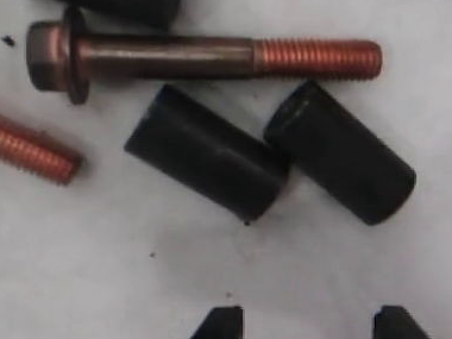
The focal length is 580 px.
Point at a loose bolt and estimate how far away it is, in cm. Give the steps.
Pixel: (201, 54)
Endpoints: (28, 65), (331, 39)
Span in pixels = √((331 - 28)² + (65 - 39)²) = 304 px
True span ≈ 6.5 cm
Depth = focal length × true span / span in pixels = 580 × 6.5 / 304 = 12.4 cm
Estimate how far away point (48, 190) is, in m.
0.144
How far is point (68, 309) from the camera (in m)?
0.157
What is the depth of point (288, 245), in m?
0.158
